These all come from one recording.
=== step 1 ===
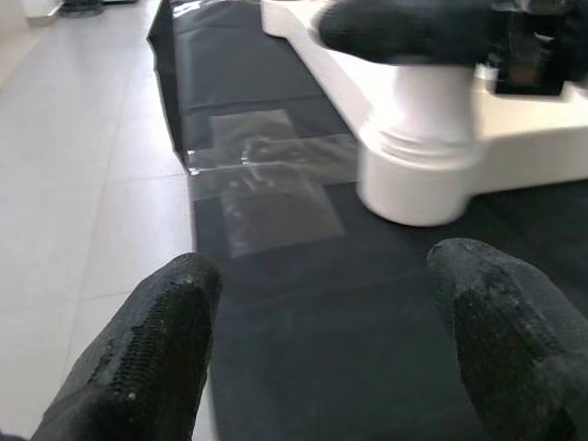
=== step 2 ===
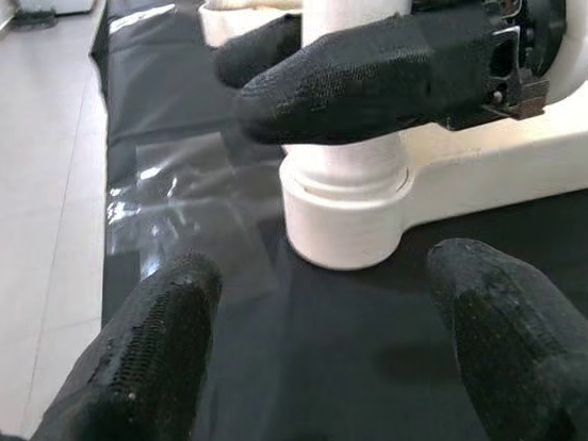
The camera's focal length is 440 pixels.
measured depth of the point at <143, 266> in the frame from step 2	21.9 cm.
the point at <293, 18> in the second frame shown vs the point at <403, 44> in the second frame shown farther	The point at <293, 18> in the second frame shown.
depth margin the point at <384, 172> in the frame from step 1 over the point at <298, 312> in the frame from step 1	2.9 cm.
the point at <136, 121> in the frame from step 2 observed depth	34.8 cm.
